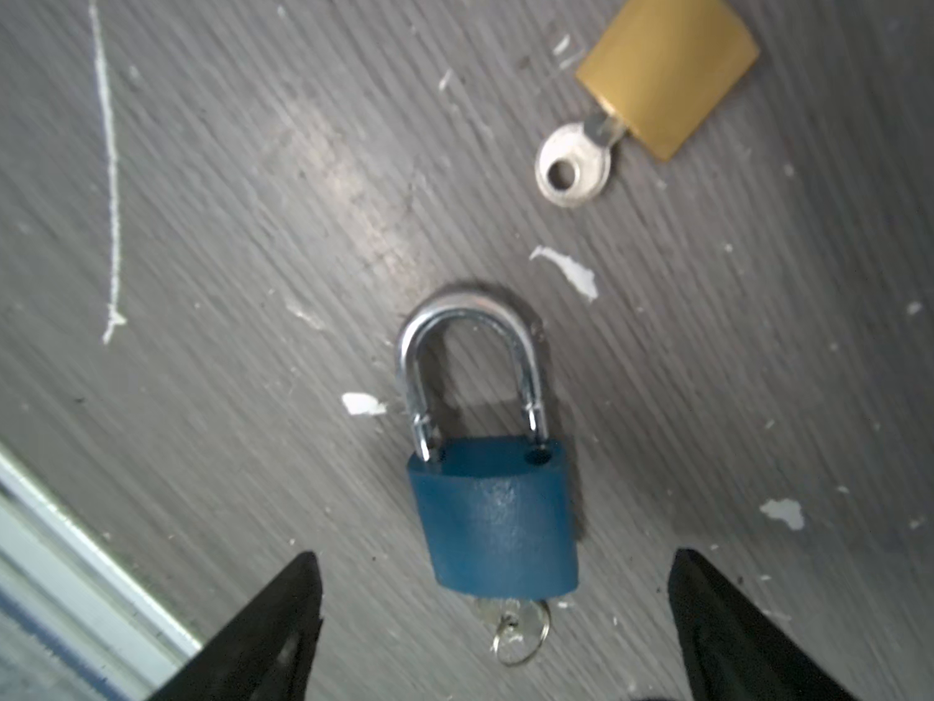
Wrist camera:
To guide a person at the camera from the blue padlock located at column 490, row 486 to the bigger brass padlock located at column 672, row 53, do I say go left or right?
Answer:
right
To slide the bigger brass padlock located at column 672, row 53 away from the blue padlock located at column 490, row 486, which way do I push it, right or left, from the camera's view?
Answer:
right
